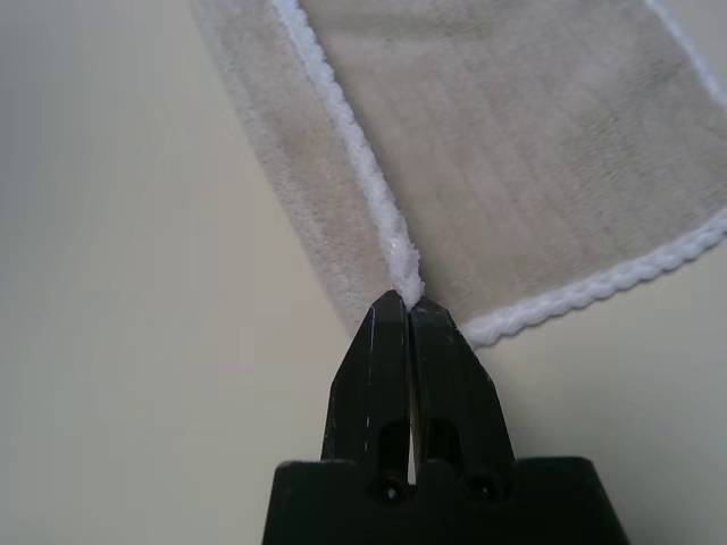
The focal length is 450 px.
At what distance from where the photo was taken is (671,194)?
0.185 metres

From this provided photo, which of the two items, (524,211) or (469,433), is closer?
(469,433)

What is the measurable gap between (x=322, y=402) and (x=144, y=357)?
71 millimetres

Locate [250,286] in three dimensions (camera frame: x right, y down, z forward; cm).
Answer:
(-4.3, 0.5, 17.8)

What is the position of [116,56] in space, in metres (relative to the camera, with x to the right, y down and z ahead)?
(-0.117, -0.105, 0.212)

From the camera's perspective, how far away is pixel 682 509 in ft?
0.498

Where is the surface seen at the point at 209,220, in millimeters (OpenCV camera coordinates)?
(-62, -22, 187)

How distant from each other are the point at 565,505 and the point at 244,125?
7.15 inches

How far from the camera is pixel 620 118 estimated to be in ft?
0.642

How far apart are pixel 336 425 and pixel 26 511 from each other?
0.486 ft

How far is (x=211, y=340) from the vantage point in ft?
0.566

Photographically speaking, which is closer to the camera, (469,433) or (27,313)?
(469,433)

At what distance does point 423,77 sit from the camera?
0.204m

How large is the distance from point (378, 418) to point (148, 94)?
0.194m

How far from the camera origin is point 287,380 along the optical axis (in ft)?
0.549

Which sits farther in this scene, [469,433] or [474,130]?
[474,130]

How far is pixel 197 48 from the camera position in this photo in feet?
0.697

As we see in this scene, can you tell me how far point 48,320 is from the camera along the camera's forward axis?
0.176 meters

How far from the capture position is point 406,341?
0.105m

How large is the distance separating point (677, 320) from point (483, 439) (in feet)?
0.459
